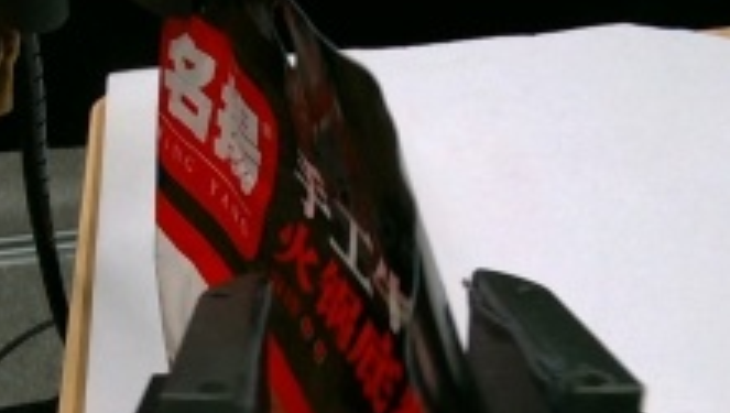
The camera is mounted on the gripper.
**Question:** What's the distance between pixel (143,77) and pixel (398,348) in mm? Roughly is fine. Format: JSON
**Answer:** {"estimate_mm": 455}

**Question:** What's the camera depth reading for pixel (143,77) in mm? Roughly is fine. Format: JSON
**Answer:** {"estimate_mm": 507}

**Question:** Nearer to camera: pixel (533,186), or pixel (160,325)? Format: JSON
**Answer:** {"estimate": "pixel (160,325)"}

**Question:** Can you estimate how far pixel (444,189) is from pixel (533,186) in mm? Roughly is fine. Format: JSON
**Answer:** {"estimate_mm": 51}

**Question:** Please tell me whether pixel (629,67) or pixel (398,348) is farther from the camera. Format: JSON
**Answer:** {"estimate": "pixel (629,67)"}

**Question:** Is pixel (444,189) less than 300 millimetres out from the lens? Format: JSON
**Answer:** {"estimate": false}

